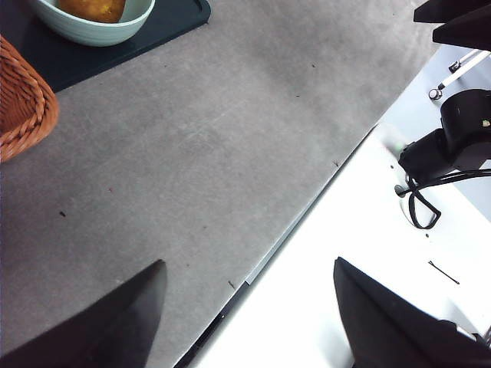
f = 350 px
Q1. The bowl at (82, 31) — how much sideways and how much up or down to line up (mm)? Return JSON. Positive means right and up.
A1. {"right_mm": -153, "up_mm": 90}

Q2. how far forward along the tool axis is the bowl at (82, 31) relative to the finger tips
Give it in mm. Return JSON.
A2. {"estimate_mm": 238}

